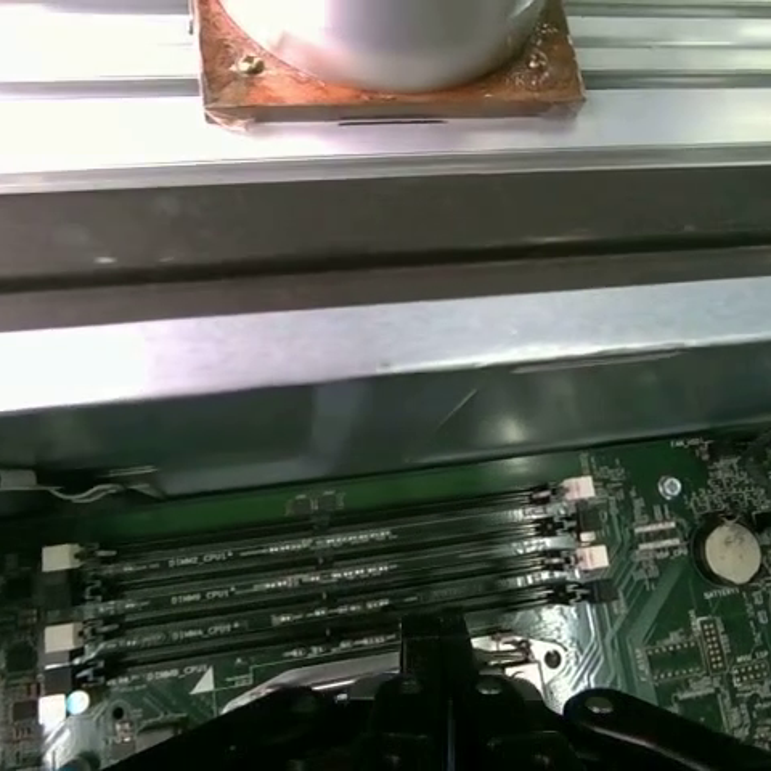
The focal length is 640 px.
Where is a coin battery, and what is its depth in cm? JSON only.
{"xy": [725, 553], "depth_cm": 20.6}
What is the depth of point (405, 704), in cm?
10.4
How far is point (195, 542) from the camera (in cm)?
18.7
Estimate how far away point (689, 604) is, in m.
0.21
